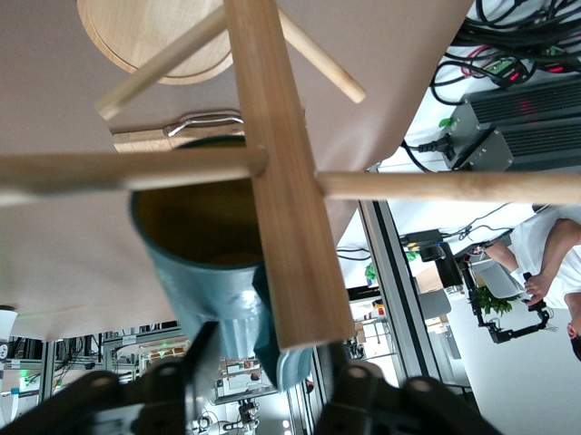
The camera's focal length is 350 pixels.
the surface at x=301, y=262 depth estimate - 108 mm
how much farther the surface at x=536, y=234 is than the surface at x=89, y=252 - 793 mm
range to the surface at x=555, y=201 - 127 mm
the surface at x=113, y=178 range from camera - 84 mm
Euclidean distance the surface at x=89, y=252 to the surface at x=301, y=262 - 765 mm
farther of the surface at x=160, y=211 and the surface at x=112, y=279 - the surface at x=112, y=279
